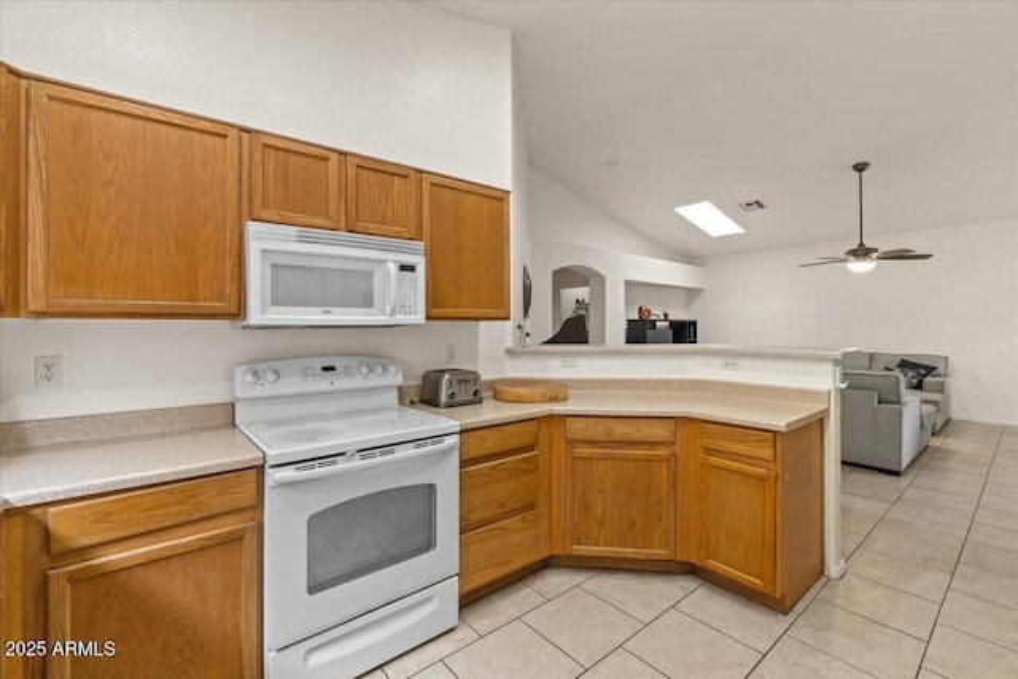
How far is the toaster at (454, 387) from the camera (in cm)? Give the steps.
Endpoints: (419, 387), (482, 387)
Actual size ≈ 32.7 cm
Apparent size = 482 − 419 = 63 px
Focal length ≈ 460 px
Distance = focal length × actual size ÷ apparent size = 460 × 32.7 ÷ 63 = 238.8 cm
